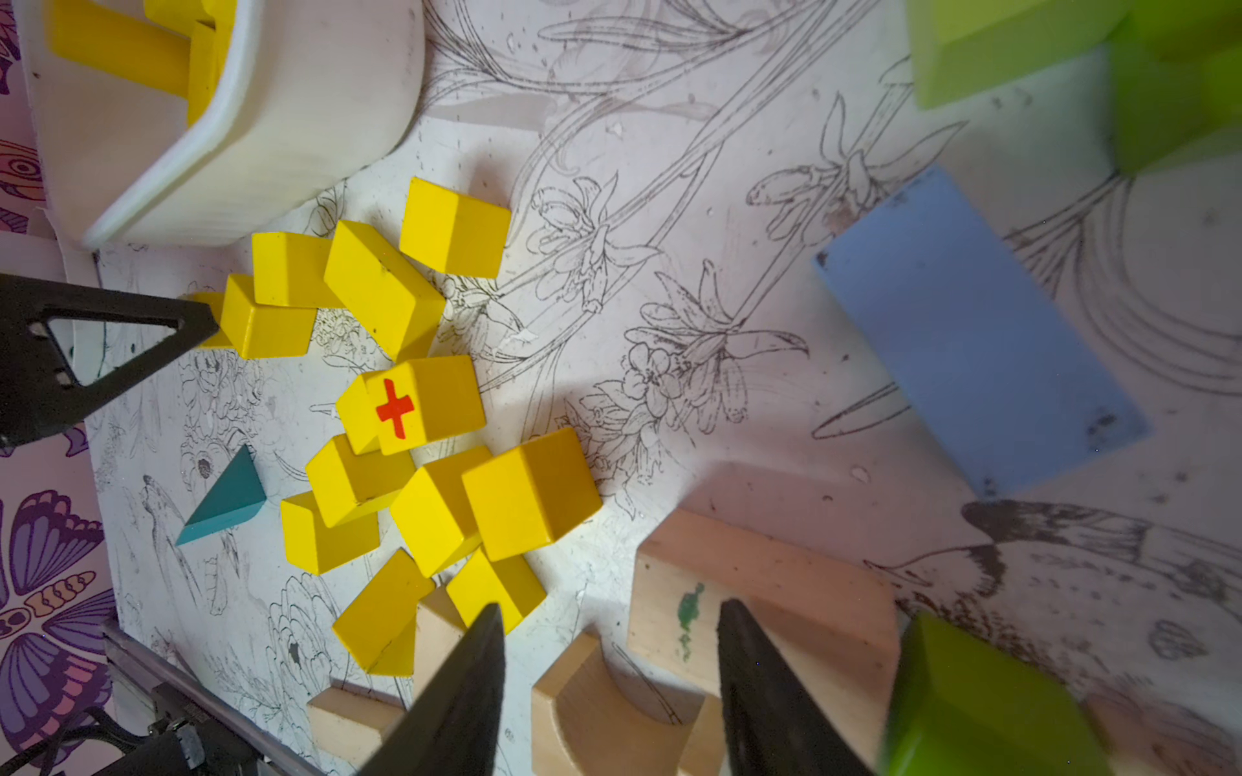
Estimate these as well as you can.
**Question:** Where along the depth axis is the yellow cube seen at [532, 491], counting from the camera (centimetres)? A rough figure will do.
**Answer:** 13 centimetres

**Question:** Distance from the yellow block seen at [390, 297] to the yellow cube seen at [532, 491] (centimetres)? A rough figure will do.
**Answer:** 10 centimetres

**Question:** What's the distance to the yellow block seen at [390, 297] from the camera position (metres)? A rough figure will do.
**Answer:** 0.18 metres

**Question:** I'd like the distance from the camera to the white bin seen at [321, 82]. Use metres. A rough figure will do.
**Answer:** 0.14 metres

